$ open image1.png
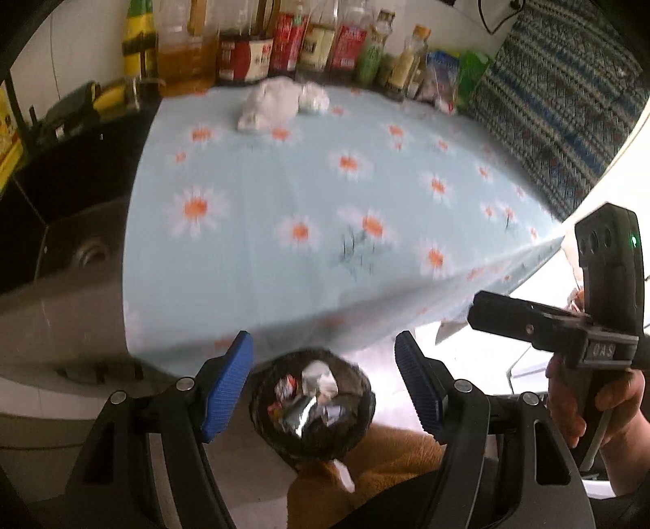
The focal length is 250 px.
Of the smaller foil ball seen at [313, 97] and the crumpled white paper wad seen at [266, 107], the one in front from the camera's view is the crumpled white paper wad.
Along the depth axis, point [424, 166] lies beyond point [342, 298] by 128 mm.
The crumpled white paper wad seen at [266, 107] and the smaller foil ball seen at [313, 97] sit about 84 mm from each other.
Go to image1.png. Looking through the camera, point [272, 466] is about 749 mm away.
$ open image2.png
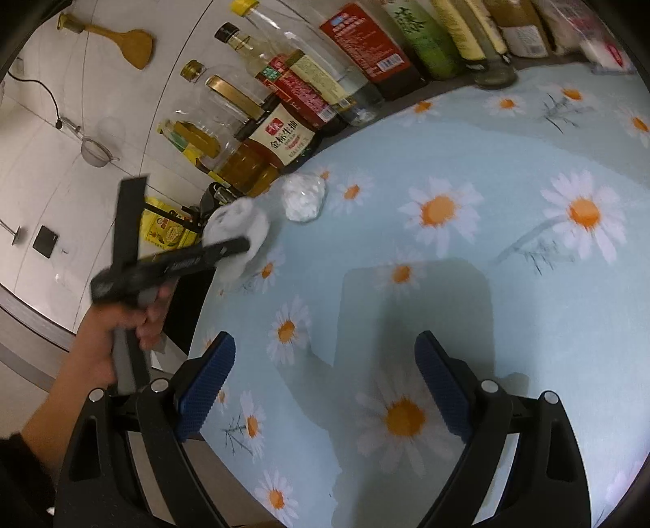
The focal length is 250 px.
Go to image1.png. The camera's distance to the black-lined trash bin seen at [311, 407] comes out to 464 mm.
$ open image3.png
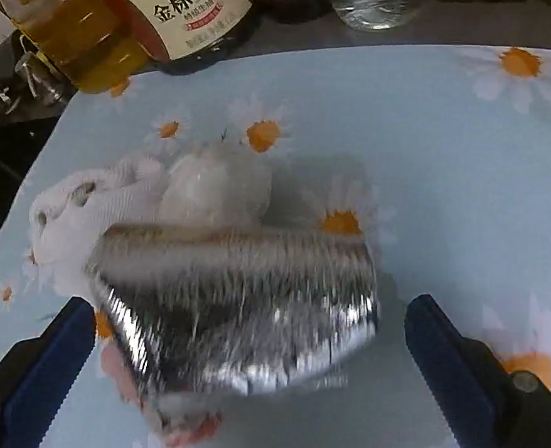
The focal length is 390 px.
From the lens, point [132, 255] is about 97 mm away.
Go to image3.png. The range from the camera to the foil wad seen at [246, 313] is 96 mm.
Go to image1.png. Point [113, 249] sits 351 mm from the camera.
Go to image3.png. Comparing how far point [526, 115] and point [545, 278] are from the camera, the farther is point [526, 115].
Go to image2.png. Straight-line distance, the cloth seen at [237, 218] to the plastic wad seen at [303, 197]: 80 mm.
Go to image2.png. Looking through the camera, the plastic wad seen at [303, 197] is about 240 mm away.
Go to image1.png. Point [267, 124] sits 273 mm from the camera.
